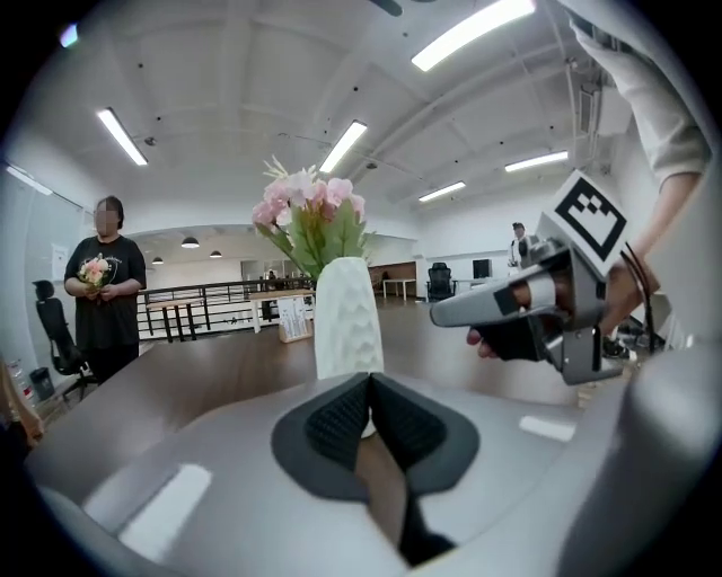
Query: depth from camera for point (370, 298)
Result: around 16.7 cm
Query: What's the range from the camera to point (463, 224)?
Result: around 423.2 cm
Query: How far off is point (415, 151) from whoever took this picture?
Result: around 277.2 cm
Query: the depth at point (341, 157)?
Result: around 210.9 cm
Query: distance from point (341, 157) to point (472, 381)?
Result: around 284.0 cm
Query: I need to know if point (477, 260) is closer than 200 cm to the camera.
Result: no
